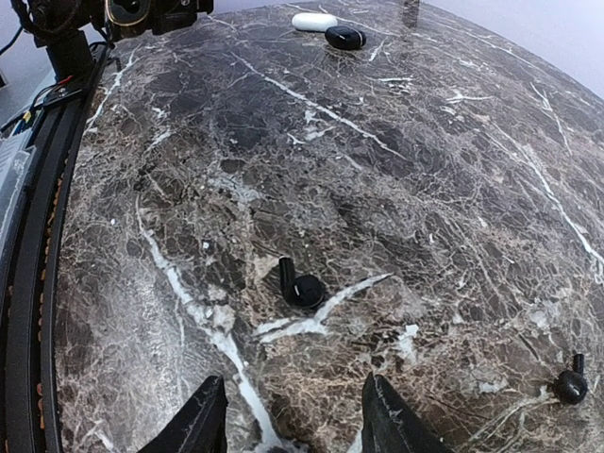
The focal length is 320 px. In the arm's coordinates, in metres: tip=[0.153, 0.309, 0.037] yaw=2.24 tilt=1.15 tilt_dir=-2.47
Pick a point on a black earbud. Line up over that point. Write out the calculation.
Black earbud: pixel (302, 287)
Going straight down, the gripper lands at: (295, 406)
Offset right in the image ≈ 0.003 m
Offset up in the image ≈ 0.051 m
Image right, in the arm's axes = (cos(yaw), sin(yaw)) = (cos(2.24), sin(2.24)) = (-0.620, 0.784)
Image up, in the arm's axes = (-sin(yaw), cos(yaw)) = (-0.784, -0.620)
Move = offset right · image right + offset up · image up = 0.003 · (-0.620, 0.784) + 0.051 · (-0.784, -0.620) = (-0.042, -0.029) m
New position = tip + move = (0.153, 0.309) + (-0.042, -0.029) = (0.111, 0.280) m
Distance to move = √((-0.042)² + (-0.029)²) = 0.051 m
Already lined up (within 0.02 m)? 0.051 ≥ 0.02, so no
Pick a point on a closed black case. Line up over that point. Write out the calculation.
Closed black case: pixel (344, 38)
Going straight down, the gripper lands at: (295, 406)
Offset right in the image ≈ 0.062 m
Offset up in the image ≈ 0.375 m
Image right, in the arm's axes = (cos(yaw), sin(yaw)) = (cos(2.24), sin(2.24)) = (-0.620, 0.784)
Image up, in the arm's axes = (-sin(yaw), cos(yaw)) = (-0.784, -0.620)
Move = offset right · image right + offset up · image up = 0.062 · (-0.620, 0.784) + 0.375 · (-0.784, -0.620) = (-0.332, -0.184) m
New position = tip + move = (0.153, 0.309) + (-0.332, -0.184) = (-0.179, 0.125) m
Distance to move = √((-0.332)² + (-0.184)²) = 0.380 m
Already lined up (within 0.02 m)? 0.380 ≥ 0.02, so no
